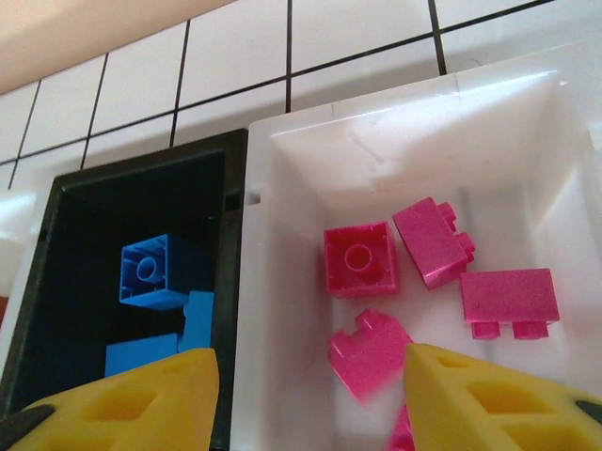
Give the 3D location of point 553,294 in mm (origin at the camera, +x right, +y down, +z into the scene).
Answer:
(92, 24, 134)

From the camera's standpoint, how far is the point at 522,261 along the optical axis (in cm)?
16.8

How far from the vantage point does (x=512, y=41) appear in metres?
0.206

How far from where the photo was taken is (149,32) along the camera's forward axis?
353 mm

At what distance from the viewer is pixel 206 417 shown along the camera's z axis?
0.084 metres

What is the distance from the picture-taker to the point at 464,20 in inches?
8.75

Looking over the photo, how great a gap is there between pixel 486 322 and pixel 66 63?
45.8 cm

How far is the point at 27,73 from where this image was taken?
40.4cm

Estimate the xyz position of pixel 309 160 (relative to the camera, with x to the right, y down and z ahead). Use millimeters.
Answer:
(4, -30, 160)

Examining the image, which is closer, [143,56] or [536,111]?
[536,111]

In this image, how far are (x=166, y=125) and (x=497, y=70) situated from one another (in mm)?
249

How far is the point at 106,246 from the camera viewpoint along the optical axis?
0.210 meters

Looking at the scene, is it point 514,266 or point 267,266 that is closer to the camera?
point 267,266

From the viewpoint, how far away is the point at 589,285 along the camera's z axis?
11.4 centimetres

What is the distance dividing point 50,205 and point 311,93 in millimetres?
169

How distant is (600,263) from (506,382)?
6.0cm

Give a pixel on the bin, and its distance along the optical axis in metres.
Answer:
(310, 160), 0.160 metres

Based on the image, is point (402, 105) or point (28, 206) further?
point (28, 206)
